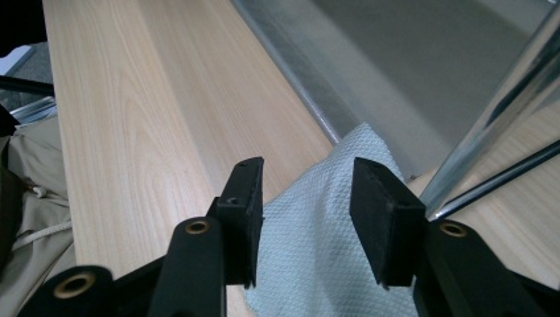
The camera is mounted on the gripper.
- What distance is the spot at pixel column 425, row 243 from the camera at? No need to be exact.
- Roughly 0.07 m from the viewpoint.
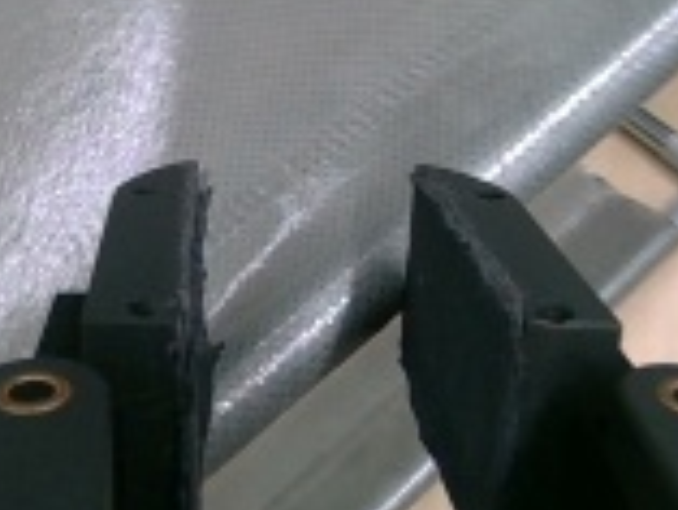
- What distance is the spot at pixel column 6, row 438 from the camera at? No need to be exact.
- Roughly 0.06 m from the viewpoint.
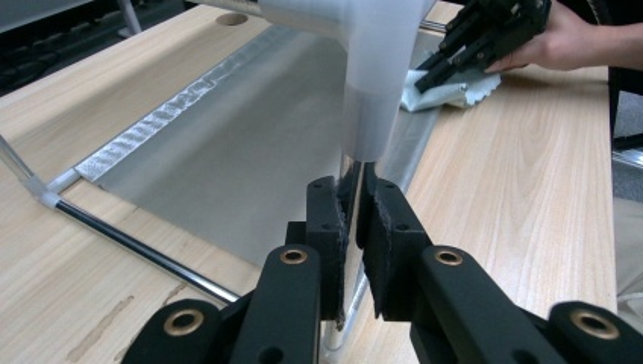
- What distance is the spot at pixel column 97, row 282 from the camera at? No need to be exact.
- Roughly 0.23 m from the viewpoint.
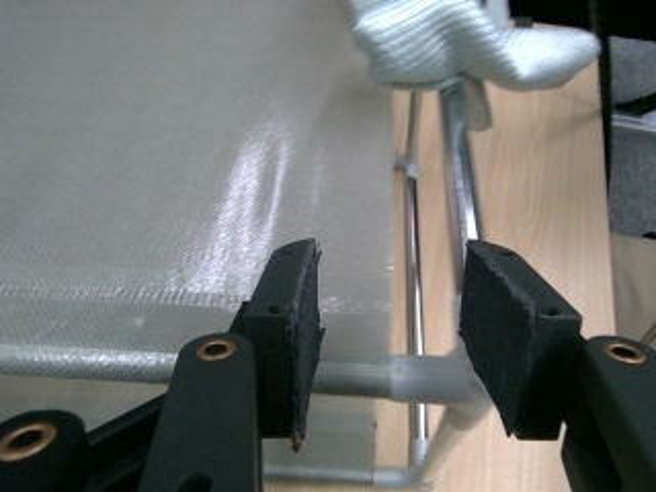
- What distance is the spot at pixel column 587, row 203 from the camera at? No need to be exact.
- Roughly 0.37 m from the viewpoint.
